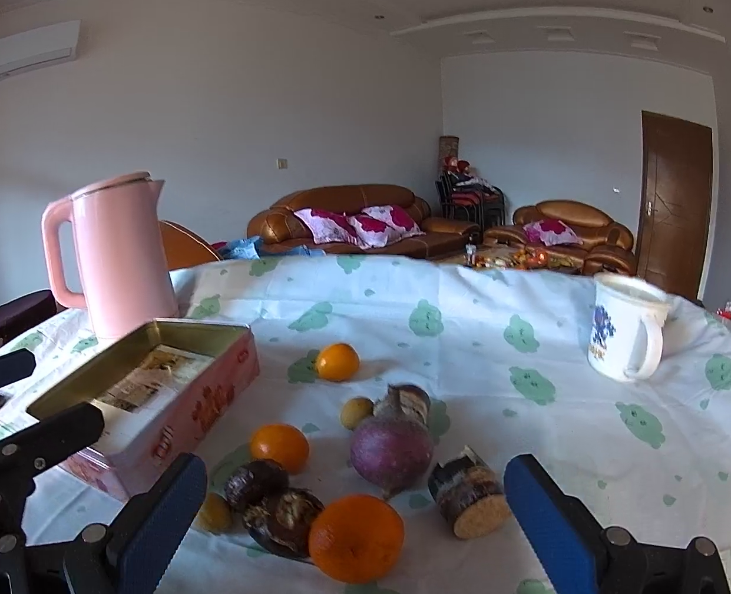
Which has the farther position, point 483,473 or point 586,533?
point 483,473

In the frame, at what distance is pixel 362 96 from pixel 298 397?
12.632ft

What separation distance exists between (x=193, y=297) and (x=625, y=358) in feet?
1.95

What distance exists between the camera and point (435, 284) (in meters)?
0.48

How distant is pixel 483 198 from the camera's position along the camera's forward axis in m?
3.88

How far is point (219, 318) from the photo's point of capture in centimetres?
48.4

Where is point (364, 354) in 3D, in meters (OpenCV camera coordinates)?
(-0.001, 0.061, 0.378)

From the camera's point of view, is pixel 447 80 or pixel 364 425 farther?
pixel 447 80

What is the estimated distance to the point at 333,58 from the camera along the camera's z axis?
10.035ft

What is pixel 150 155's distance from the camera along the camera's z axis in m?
2.12

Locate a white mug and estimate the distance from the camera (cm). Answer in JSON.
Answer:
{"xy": [624, 335], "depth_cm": 30.0}

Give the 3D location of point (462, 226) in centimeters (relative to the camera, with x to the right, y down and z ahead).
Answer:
(99.0, -74.3, 358.4)

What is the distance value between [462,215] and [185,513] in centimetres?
426.1

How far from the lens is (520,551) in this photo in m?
0.15

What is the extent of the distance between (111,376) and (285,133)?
3.05 meters

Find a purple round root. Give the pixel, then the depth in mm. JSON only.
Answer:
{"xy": [392, 454], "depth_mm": 190}

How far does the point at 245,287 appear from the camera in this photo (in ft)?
1.71

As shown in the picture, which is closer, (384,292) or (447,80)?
(384,292)

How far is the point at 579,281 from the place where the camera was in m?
0.45
